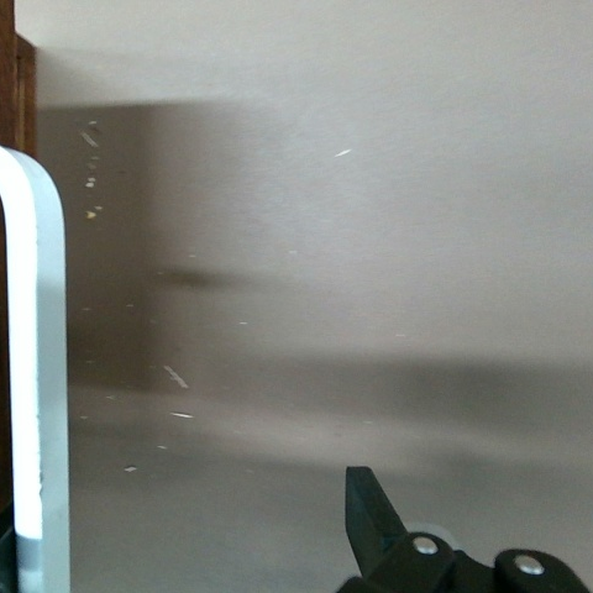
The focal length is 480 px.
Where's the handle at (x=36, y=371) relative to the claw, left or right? left
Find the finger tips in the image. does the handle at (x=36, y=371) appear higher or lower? higher
